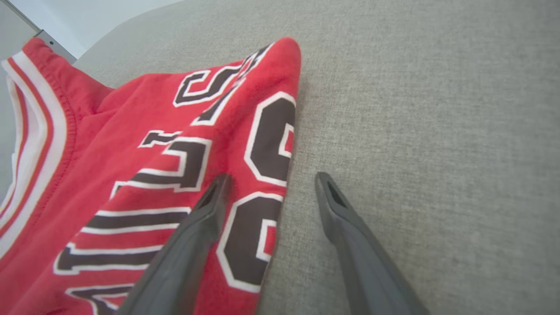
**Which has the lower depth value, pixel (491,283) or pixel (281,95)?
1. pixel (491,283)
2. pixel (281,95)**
1. pixel (491,283)

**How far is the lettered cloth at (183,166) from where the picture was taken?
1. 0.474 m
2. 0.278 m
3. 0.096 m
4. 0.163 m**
3. 0.096 m

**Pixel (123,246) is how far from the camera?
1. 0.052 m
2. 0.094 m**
2. 0.094 m

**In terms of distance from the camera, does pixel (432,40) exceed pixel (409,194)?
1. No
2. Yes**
2. Yes

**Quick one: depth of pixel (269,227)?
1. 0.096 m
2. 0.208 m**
1. 0.096 m

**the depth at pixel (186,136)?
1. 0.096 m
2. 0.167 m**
1. 0.096 m

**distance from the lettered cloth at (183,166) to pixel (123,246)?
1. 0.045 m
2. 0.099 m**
1. 0.045 m

